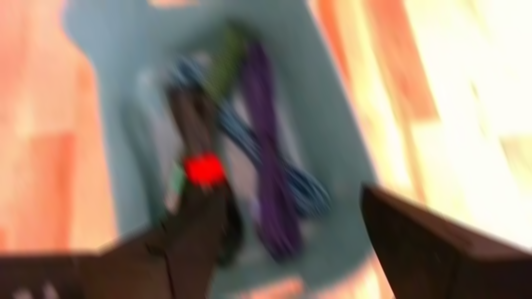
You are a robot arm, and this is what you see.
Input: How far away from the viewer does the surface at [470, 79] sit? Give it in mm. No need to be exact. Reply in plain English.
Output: The camera is 246mm from the surface at [470, 79].
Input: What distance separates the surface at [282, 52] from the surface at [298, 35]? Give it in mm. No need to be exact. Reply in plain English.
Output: Close to 23mm.
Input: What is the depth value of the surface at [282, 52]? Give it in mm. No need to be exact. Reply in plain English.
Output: 209mm, roughly.
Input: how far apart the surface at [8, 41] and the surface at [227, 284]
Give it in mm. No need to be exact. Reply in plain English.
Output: I get 284mm.
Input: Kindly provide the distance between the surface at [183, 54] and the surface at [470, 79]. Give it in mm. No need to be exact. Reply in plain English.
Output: Around 259mm, point to point.
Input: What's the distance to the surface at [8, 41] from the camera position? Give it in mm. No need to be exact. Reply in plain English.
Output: It's about 237mm away.
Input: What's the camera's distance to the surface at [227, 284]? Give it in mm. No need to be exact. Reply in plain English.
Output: About 186mm.
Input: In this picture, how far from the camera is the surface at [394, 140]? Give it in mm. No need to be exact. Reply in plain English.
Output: I'd estimate 228mm.
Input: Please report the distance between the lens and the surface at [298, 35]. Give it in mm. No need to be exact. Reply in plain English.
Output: Its depth is about 189mm.
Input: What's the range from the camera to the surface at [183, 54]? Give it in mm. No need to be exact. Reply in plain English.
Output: Around 222mm.
